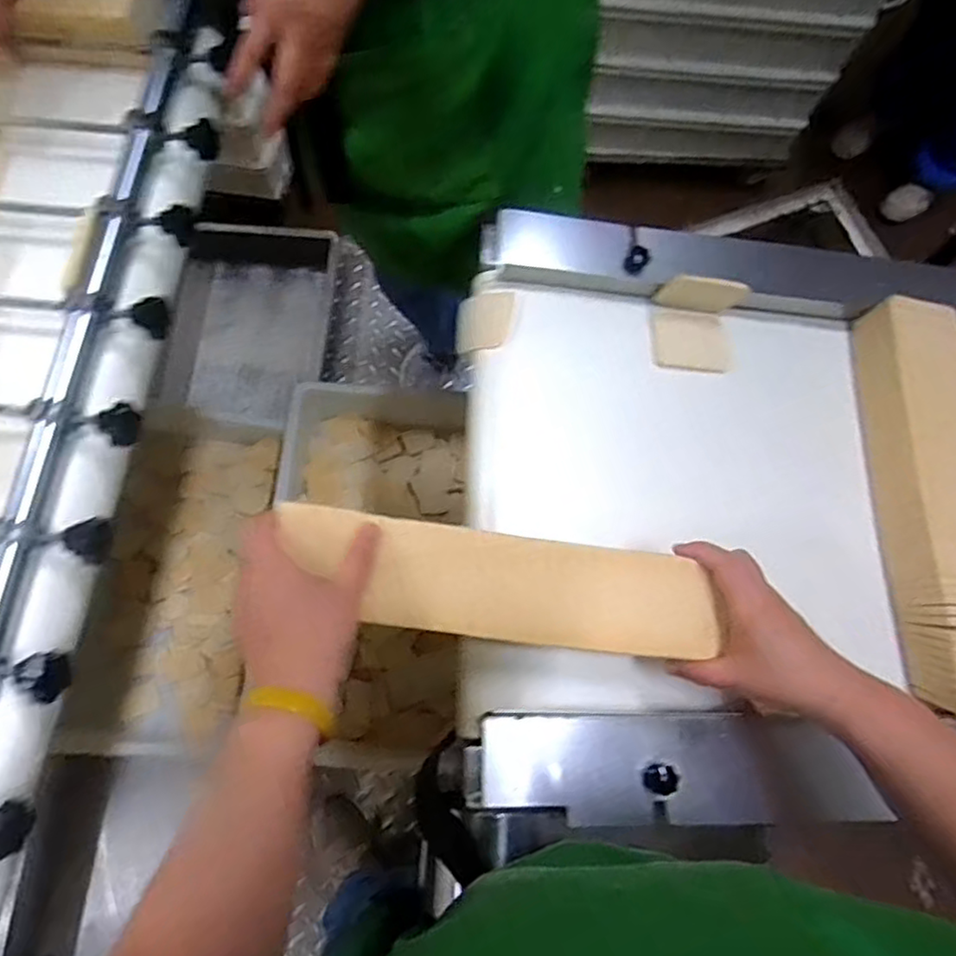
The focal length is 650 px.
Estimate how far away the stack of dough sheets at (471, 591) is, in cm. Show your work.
Edges: (292, 557), (719, 617)
Actual size: about 31.3 cm
Size in pixels = sqrt((719 - 292)^2 + (617 - 557)^2) = 431 px
Distance from the camera = focal length * actual size / size in pixels = 650 * 31.3 / 431 = 47.2 cm
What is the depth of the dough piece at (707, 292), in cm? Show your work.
Edges: (657, 290), (745, 300)
Actual size: about 8.5 cm
Size in pixels = sqrt((745 - 657)^2 + (300 - 290)^2) = 89 px
Distance from the camera = focal length * actual size / size in pixels = 650 * 8.5 / 89 = 62.1 cm
